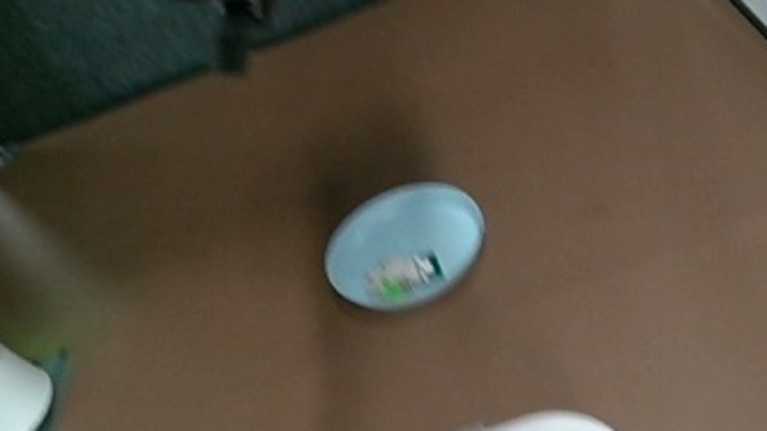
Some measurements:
[request] For my lab report, what is the width of the light blue plate? Answer in cm.
[reply] Side to side, the width of the light blue plate is about 18.5 cm.
